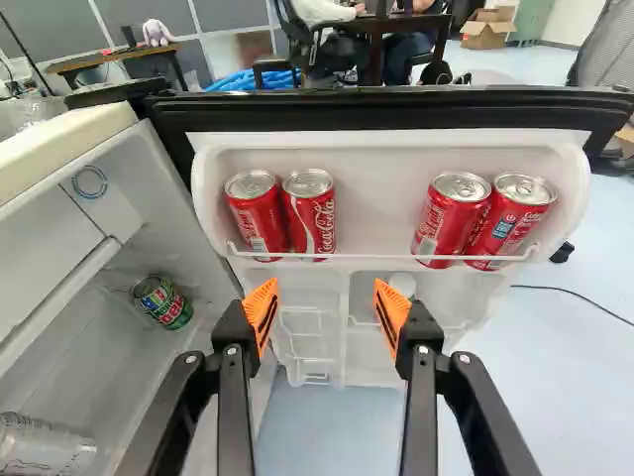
camera-to-surface at (451, 377) distance (cm) ... 11.3
farther from viewpoint the surface at (556, 29) vs the surface at (85, 56) ... surface at (556, 29)
more remote of the surface at (401, 188) and the surface at (598, 281) ... surface at (598, 281)
farther item, the surface at (572, 225) vs the surface at (351, 382) ... surface at (351, 382)
the surface at (351, 382) ↔ the surface at (598, 281) distance (cm) ... 115.9
